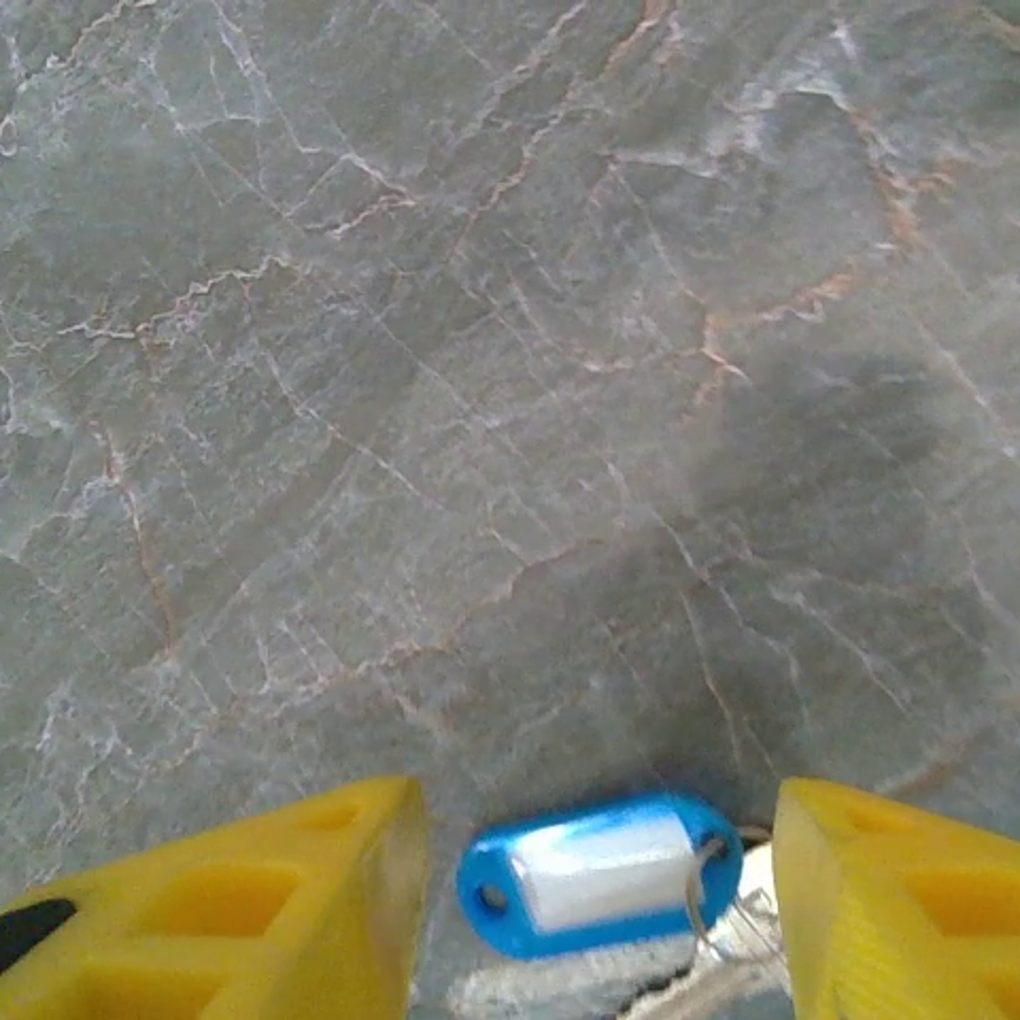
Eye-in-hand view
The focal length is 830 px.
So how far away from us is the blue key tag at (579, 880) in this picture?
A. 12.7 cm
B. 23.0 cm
A.

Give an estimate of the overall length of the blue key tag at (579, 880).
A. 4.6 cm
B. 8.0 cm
A.

